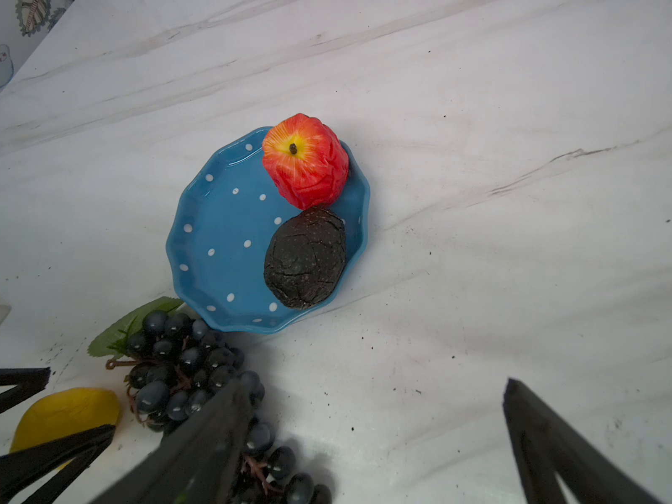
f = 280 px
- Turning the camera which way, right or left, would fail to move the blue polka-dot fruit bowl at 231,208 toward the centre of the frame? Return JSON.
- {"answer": "right"}
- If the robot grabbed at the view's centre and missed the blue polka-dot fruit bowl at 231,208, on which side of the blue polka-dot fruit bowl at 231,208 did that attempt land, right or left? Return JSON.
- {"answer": "right"}
